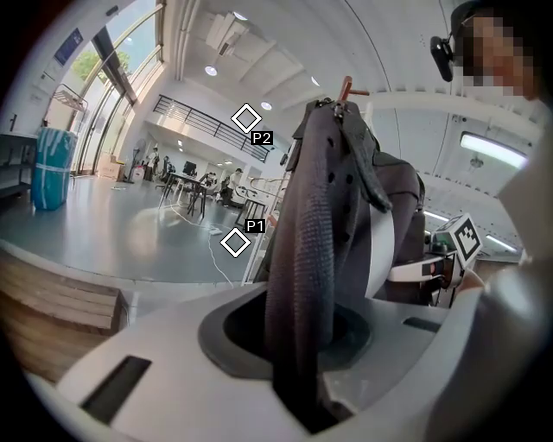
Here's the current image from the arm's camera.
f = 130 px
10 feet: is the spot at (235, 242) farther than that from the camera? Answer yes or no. no
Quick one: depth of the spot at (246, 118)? 17.8 feet
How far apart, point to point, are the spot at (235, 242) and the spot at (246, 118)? 21.1 feet
